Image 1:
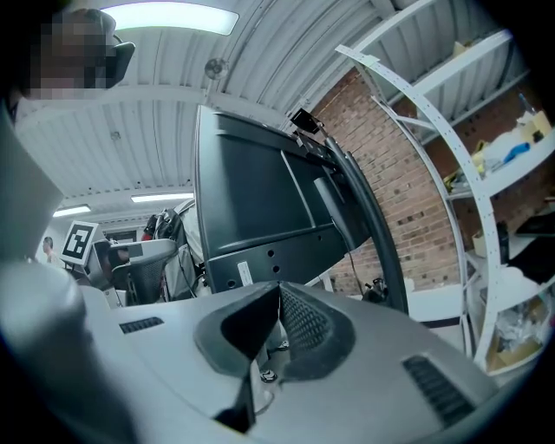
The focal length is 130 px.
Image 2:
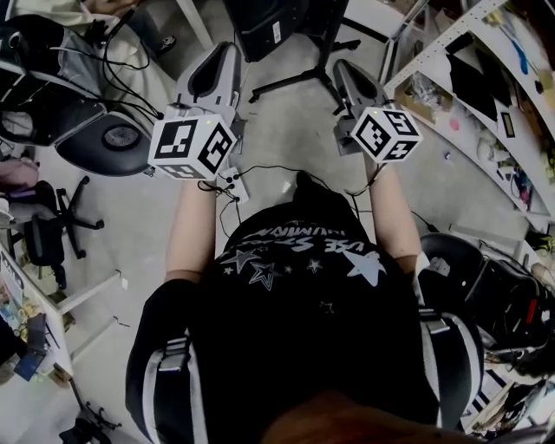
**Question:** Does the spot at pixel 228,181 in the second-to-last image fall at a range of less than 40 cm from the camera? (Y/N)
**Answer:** Y

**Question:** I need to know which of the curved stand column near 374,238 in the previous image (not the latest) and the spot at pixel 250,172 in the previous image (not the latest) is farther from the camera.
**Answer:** the curved stand column near 374,238 in the previous image (not the latest)

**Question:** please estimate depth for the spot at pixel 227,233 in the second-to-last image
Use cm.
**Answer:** about 24.3 cm

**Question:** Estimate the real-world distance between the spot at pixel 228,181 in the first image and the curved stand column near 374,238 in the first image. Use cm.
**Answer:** about 53.4 cm

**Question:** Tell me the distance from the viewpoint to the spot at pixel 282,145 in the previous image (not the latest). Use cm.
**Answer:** about 48.8 cm

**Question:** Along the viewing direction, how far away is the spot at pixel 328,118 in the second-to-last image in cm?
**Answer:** about 118.9 cm

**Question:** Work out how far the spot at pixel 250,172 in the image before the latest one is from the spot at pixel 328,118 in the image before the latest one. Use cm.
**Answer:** about 143.5 cm

